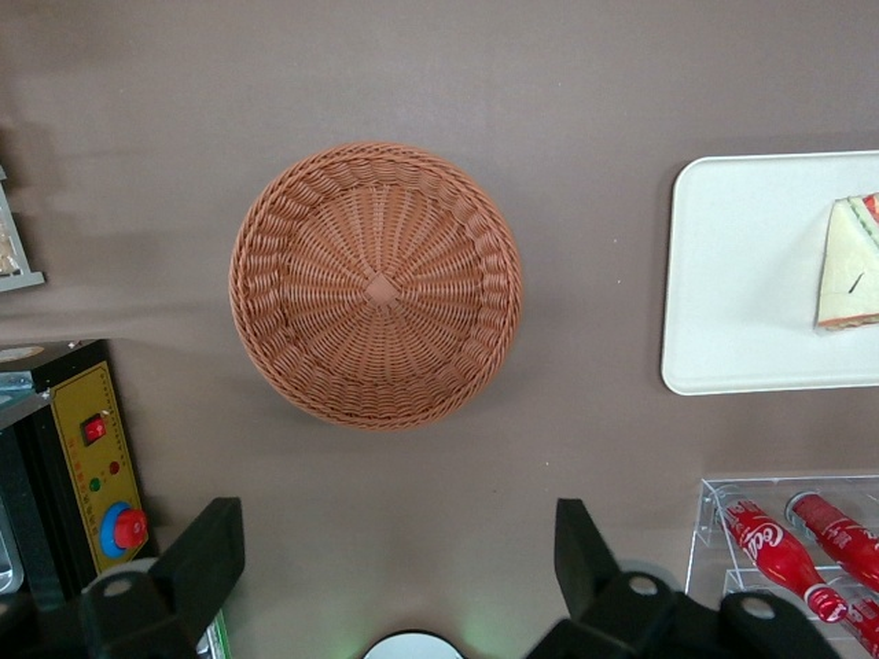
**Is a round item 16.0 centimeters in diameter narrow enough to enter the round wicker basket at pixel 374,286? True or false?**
True

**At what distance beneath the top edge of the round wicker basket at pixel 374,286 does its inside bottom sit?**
Approximately 5.0 centimeters

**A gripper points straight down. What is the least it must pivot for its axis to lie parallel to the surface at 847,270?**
Approximately 16°

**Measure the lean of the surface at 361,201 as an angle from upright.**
Approximately 82°

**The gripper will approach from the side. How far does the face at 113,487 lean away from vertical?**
Approximately 0°

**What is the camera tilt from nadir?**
Approximately 14°

